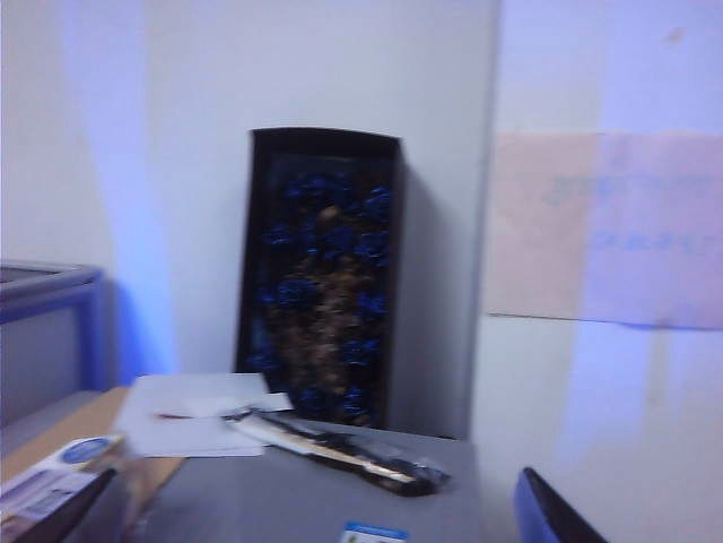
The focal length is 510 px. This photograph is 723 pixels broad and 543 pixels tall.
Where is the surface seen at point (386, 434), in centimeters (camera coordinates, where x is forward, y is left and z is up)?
(52.5, -1.9, -16.8)

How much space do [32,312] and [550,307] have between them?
67.8 centimetres

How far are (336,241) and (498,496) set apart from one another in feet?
1.291

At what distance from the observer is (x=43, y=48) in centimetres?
85.0

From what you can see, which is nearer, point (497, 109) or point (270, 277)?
point (497, 109)

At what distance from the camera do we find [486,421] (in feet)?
2.045

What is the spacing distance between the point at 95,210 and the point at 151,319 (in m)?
0.205

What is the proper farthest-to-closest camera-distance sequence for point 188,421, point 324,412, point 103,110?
point 103,110 → point 324,412 → point 188,421

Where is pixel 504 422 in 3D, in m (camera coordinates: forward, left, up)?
(0.620, -0.164, -0.184)

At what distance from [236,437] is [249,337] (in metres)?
0.233

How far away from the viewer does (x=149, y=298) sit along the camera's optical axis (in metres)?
0.876

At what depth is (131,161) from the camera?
0.851m

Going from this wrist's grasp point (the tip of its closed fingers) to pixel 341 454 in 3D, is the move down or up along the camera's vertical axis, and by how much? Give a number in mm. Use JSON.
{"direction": "down", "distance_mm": 127}

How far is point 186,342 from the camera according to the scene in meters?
0.876

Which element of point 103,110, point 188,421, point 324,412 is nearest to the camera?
point 188,421

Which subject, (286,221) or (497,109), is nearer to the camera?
(497,109)

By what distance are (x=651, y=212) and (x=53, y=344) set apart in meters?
0.814

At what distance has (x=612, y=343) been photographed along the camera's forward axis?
0.589 meters

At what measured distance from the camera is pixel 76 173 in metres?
0.868

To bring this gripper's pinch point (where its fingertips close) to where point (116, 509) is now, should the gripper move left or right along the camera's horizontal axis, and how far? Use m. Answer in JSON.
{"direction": "left", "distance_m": 0.033}

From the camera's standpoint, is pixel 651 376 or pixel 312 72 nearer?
pixel 651 376

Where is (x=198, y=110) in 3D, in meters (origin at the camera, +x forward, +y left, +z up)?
(0.826, 0.272, 0.255)

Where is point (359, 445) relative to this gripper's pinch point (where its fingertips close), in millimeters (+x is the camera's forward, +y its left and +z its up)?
(383, -1, -126)

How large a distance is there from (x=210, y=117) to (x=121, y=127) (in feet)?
0.510

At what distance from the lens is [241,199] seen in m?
0.832

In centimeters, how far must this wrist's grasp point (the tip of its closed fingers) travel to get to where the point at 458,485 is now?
38.3

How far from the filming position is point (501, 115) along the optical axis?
58.2 centimetres
